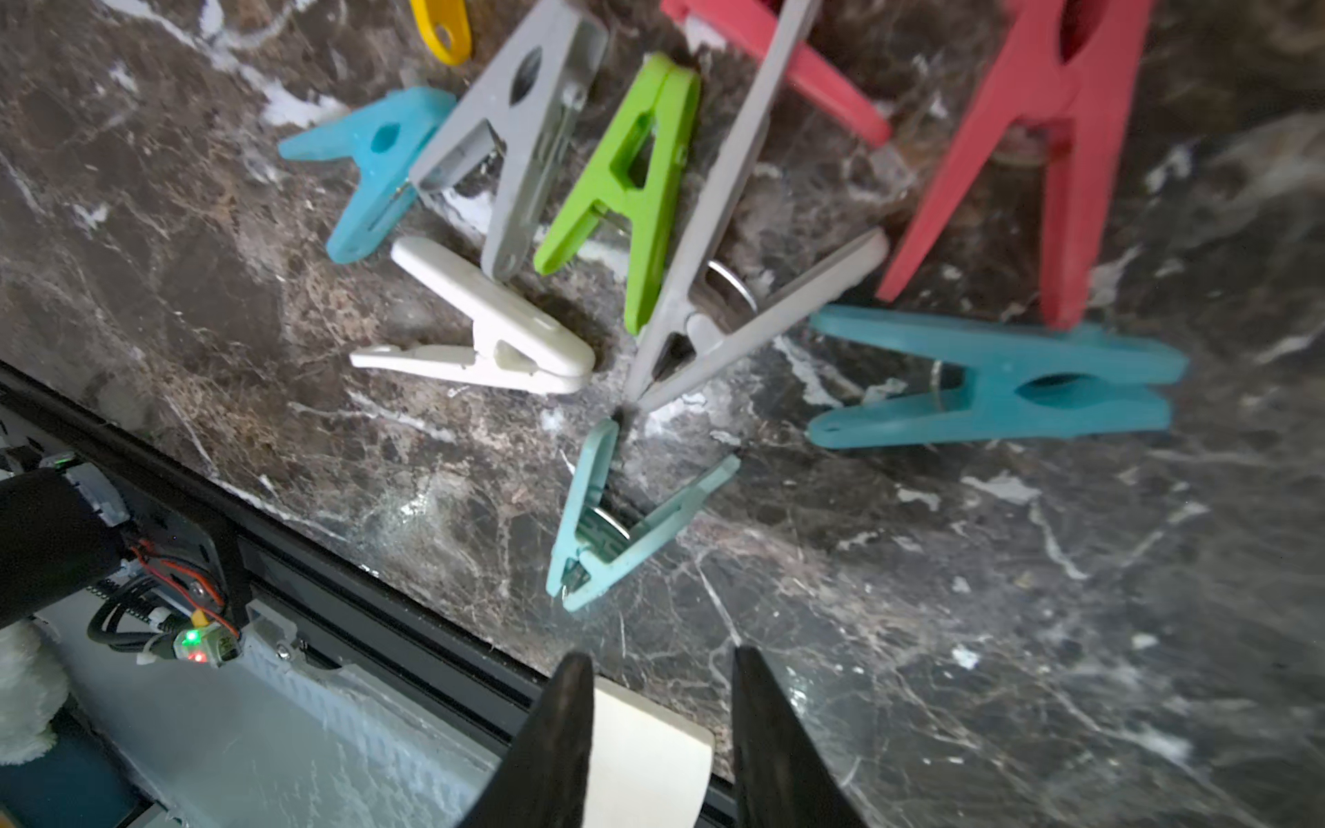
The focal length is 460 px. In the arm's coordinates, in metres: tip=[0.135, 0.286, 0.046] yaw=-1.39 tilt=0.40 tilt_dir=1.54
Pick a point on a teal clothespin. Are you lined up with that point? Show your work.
Teal clothespin: pixel (600, 550)
Where the gripper would land: (717, 554)
Error right in the picture: about -0.029 m
Error up in the picture: about 0.000 m
Picture right, in the arm's axes = (cos(yaw), sin(yaw)) = (cos(-1.39), sin(-1.39)) = (0.180, -0.984)
Picture up, in the arm's axes = (-sin(yaw), cos(yaw)) = (0.984, 0.180)
Move = error right * picture right + error up * picture up = -0.029 * (0.180, -0.984) + 0.000 * (0.984, 0.180) = (-0.005, 0.029) m
Target = tip + move = (0.135, 0.286) + (-0.005, 0.029) = (0.130, 0.315) m
Length of the move = sqrt((-0.005)^2 + 0.029^2) = 0.029 m
Lined up (within 0.02 m)? 0.029 >= 0.02, so no
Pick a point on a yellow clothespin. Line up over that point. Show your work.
Yellow clothespin: pixel (444, 44)
Where the gripper would land: (717, 554)
Error right in the picture: about -0.064 m
Error up in the picture: about 0.113 m
Picture right, in the arm's axes = (cos(yaw), sin(yaw)) = (cos(-1.39), sin(-1.39)) = (0.180, -0.984)
Picture up, in the arm's axes = (-sin(yaw), cos(yaw)) = (0.984, 0.180)
Move = error right * picture right + error up * picture up = -0.064 * (0.180, -0.984) + 0.113 * (0.984, 0.180) = (0.100, 0.083) m
Target = tip + move = (0.135, 0.286) + (0.100, 0.083) = (0.235, 0.369) m
Length of the move = sqrt(0.100^2 + 0.083^2) = 0.130 m
Lined up before the move (within 0.02 m)? 0.130 >= 0.02, so no
